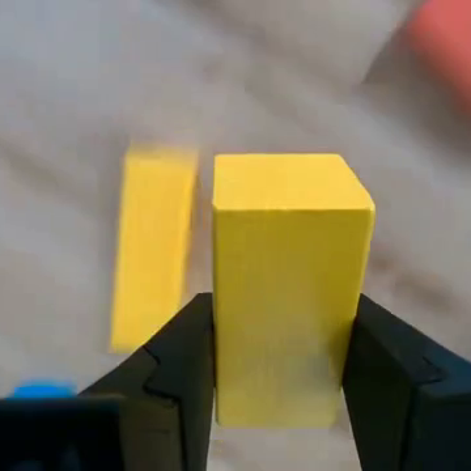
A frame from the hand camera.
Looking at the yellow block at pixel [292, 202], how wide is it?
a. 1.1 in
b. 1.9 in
a. 1.1 in

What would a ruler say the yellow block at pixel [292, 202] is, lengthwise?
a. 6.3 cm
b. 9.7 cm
a. 6.3 cm

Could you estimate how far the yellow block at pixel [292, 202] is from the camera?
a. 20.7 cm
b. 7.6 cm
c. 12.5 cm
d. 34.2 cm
b. 7.6 cm

